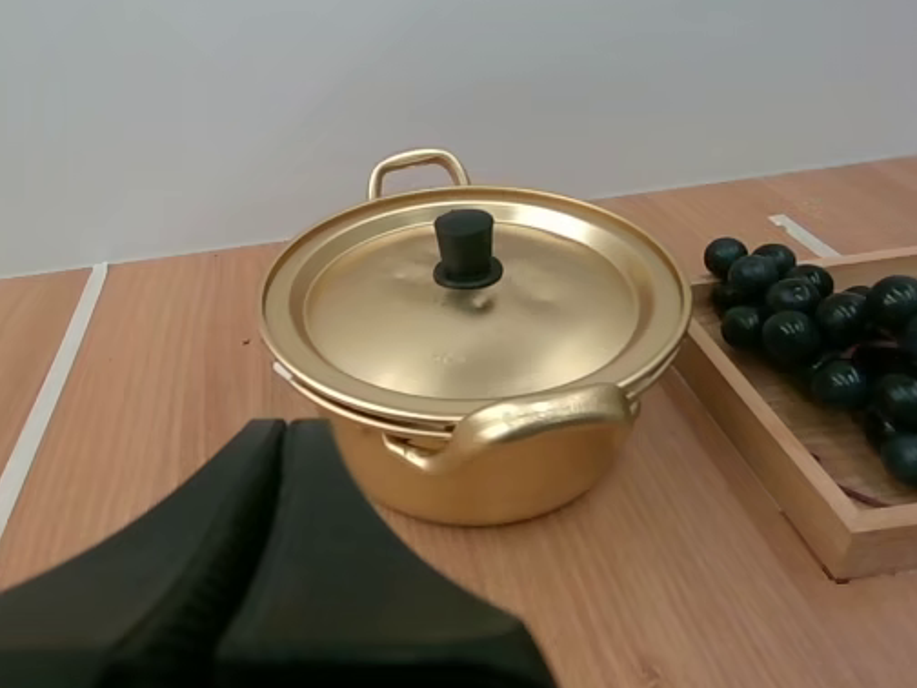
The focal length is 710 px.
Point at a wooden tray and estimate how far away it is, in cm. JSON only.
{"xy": [803, 448], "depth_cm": 26.1}
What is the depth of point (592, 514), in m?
0.276
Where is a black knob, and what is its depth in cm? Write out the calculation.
Pixel: (468, 266)
Edge pixels: (467, 210), (467, 288)
Apparent span = 288 − 210 = 78 px
Physical span ≈ 3.1 cm
Depth = focal length × physical span / apparent span = 710 × 3.1 / 78 = 28.2 cm
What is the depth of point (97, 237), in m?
0.487
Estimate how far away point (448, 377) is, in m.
0.243
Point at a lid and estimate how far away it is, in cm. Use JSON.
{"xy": [432, 304], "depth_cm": 27.4}
